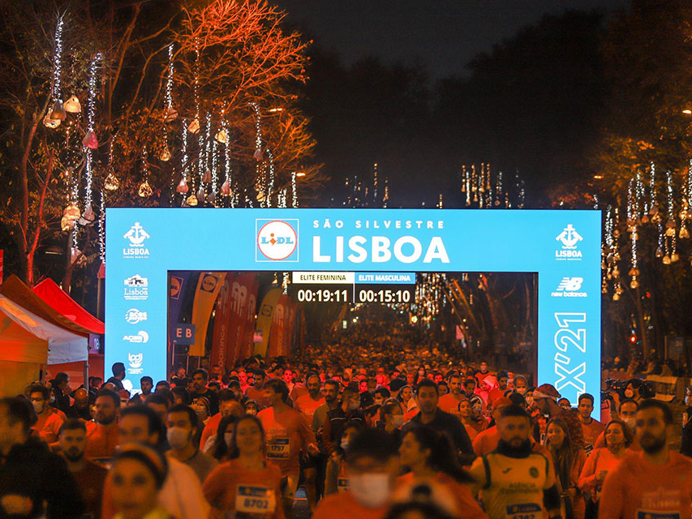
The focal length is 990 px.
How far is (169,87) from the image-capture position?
23248 mm

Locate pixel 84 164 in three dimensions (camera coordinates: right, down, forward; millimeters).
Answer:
(-6126, -2235, 23201)

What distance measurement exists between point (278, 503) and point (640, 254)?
110 ft

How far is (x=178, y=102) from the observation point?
23748mm

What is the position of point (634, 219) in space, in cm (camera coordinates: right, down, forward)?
(867, -121, 2972)

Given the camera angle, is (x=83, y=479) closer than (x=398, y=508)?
No

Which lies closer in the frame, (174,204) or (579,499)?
(579,499)

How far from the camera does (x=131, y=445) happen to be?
4.38 m

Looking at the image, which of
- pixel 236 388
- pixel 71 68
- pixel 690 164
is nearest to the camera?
pixel 236 388

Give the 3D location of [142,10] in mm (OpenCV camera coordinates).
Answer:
(-4747, -5815, 23061)

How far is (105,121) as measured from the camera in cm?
2269

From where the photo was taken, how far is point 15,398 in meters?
6.01

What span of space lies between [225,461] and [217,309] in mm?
22243

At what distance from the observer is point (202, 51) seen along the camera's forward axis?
23905mm

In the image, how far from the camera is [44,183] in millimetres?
23060

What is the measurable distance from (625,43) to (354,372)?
11.0m

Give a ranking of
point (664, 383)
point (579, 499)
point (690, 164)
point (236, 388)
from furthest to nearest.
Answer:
1. point (664, 383)
2. point (690, 164)
3. point (236, 388)
4. point (579, 499)

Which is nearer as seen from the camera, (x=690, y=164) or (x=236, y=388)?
(x=236, y=388)

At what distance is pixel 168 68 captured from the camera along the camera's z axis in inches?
890

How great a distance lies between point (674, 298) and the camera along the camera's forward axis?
43.6 metres

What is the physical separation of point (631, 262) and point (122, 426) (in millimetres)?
36332

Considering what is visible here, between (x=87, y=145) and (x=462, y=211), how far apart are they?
21.6 feet

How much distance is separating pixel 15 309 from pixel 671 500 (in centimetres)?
1369
